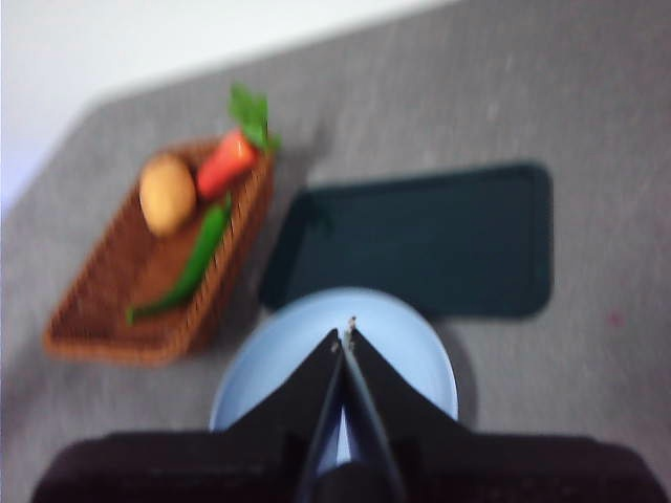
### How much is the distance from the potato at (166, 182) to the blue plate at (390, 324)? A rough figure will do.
31 cm.

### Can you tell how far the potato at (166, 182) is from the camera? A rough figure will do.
53 cm.

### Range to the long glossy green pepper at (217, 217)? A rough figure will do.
54 cm.

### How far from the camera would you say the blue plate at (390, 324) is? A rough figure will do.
39 cm.

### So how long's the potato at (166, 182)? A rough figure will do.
10 cm.

